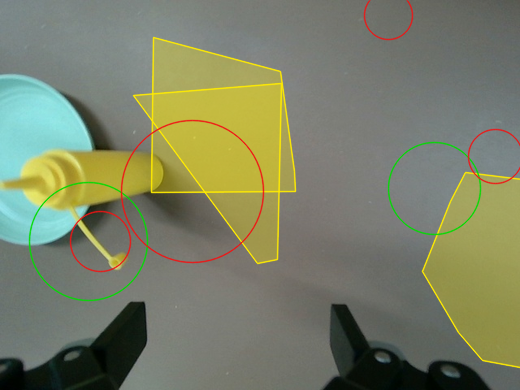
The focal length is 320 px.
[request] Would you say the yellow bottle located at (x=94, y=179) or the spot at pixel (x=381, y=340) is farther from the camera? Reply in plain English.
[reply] The spot at pixel (x=381, y=340) is deeper.
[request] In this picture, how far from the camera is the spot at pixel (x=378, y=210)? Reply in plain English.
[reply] Depth: 33.9 centimeters.
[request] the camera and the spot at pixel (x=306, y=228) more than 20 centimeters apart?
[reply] yes
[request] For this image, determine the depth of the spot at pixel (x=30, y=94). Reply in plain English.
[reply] 36.7 centimeters, roughly.
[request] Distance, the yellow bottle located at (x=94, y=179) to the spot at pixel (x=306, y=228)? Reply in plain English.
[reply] Straight line: 21.7 centimeters.
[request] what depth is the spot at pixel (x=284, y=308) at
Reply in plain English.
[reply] Approximately 37.0 centimeters.
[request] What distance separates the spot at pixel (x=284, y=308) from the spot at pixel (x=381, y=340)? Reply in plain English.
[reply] My estimate is 11.6 centimeters.
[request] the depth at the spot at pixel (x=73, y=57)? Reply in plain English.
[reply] Its depth is about 36.7 centimeters.
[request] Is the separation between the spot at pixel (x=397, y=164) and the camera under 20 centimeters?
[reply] no
